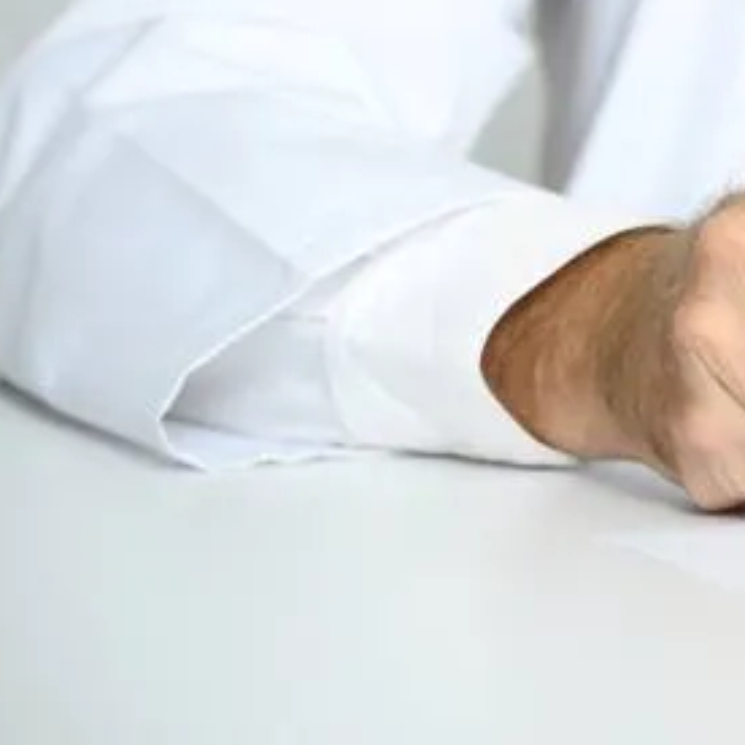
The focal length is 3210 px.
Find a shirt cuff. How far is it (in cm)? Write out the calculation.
Position in the image: (449, 325)
Endpoints: (363, 444), (546, 192)
Size in the image = √((546 − 363)² + (444 − 192)²) = 311 px
True size ≈ 7.5 cm
Distance from the camera = focal length × true size ÷ size in the image = 3210 × 7.5 ÷ 311 = 77.4 cm
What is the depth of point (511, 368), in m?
0.768
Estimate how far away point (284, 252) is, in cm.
79.0
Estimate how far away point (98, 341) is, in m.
0.781
